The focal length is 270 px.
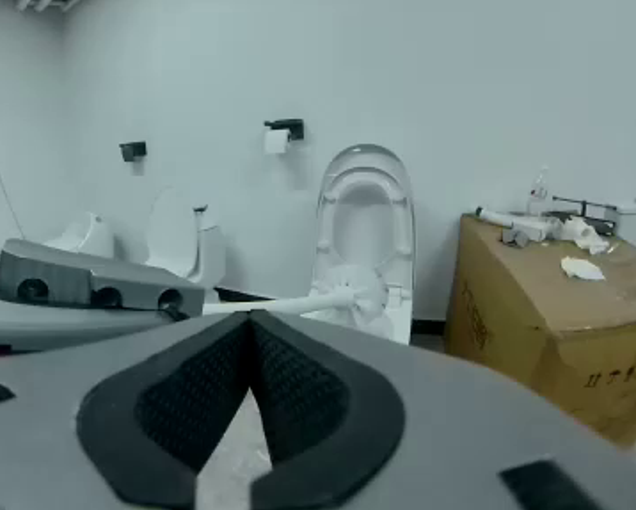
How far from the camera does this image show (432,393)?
0.224 ft

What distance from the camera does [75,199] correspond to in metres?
1.913

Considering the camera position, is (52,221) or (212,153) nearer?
(212,153)

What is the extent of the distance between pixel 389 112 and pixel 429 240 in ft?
2.032

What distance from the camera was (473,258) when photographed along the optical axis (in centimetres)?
101.0

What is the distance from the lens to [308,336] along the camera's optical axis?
0.314 ft

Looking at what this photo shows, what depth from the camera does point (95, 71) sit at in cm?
131.3

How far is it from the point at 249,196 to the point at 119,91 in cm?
133.2

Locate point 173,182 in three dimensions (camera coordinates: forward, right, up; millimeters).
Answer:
(1525, -937, 447)

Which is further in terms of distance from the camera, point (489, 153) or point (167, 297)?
point (489, 153)

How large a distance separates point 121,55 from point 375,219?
204.6 cm

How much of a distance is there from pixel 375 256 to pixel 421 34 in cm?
97.3

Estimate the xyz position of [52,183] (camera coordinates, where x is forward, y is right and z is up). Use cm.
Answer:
(165.5, -243.0, 51.2)

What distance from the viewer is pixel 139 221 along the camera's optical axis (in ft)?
5.712

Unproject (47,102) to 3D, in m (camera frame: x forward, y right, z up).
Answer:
(1.350, -2.420, 1.253)

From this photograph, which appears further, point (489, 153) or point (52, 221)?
point (52, 221)

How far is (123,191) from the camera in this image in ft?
5.498

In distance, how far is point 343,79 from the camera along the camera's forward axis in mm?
1075

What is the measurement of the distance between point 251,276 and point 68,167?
2157 millimetres

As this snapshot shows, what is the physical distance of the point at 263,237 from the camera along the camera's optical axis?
4.953ft

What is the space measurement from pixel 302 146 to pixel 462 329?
105.2 cm
